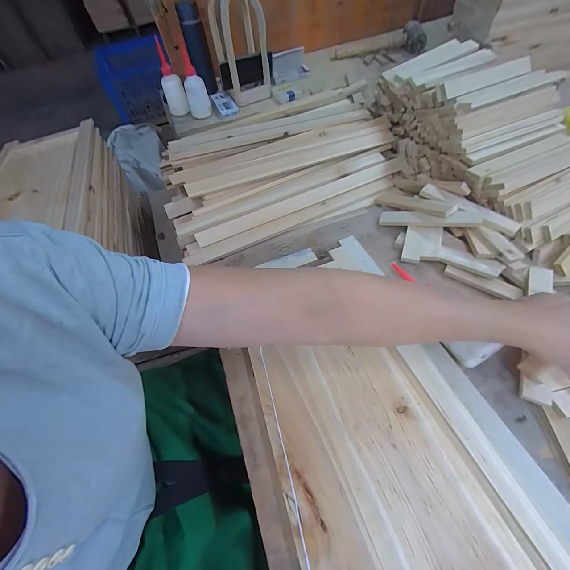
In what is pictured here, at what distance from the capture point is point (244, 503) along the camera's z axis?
40.2 cm

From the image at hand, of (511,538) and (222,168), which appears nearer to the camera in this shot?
(511,538)

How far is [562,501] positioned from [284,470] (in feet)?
0.930

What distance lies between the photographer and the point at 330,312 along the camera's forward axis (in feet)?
0.790

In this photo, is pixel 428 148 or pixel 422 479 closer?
pixel 422 479

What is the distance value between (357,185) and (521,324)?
41.2 centimetres

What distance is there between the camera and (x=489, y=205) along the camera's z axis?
1.542 ft

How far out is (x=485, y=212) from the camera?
0.451 meters

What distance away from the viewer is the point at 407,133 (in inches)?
24.15

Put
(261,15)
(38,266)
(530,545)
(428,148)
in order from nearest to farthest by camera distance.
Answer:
(38,266), (530,545), (428,148), (261,15)

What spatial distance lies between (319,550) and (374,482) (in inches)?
3.35

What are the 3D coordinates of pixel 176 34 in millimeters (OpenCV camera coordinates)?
(-330, -761, 858)

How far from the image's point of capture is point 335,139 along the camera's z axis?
0.599 m

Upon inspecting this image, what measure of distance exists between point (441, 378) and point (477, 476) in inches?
4.02

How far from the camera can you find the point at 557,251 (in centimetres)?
44.7

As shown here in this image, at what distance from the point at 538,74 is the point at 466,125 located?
7.79 inches

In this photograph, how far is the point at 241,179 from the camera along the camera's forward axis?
55.2 centimetres

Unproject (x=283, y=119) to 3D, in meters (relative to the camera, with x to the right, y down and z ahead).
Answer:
(-0.003, -0.383, 0.653)

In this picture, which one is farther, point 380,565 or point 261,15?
point 261,15

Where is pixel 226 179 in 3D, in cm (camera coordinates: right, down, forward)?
(-11.4, -20.5, 54.8)

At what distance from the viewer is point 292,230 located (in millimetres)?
553

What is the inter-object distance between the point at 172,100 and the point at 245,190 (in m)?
0.565

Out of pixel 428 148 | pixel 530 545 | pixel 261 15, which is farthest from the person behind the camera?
pixel 261 15
